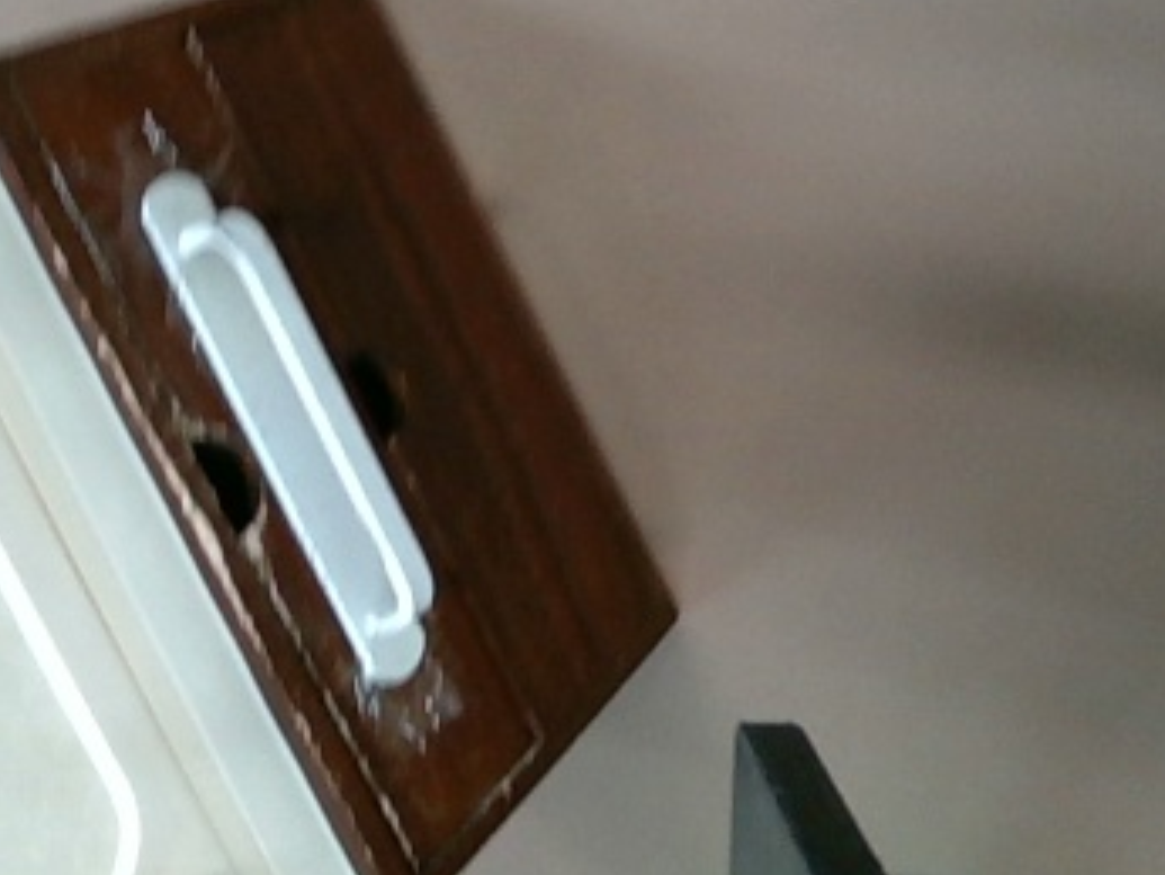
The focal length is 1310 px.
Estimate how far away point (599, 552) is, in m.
0.599
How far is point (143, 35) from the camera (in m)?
0.508
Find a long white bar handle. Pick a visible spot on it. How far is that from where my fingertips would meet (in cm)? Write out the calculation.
Where the fingertips would meet: at (338, 672), depth ≈ 16.3 cm
Long white bar handle: at (217, 258), depth ≈ 48.4 cm
Ahead = object depth - fingertip depth = 48.4 - 16.3 = 32.1 cm
Right of the fingertips ≈ -6.8 cm
Down from the fingertips ≈ -5.0 cm
Total distance = sqrt(ahead^2 + right^2 + down^2) = sqrt(32.1^2 + (-6.8)^2 + (-5.0)^2) = 33.2 cm
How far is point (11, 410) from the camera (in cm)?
44.1
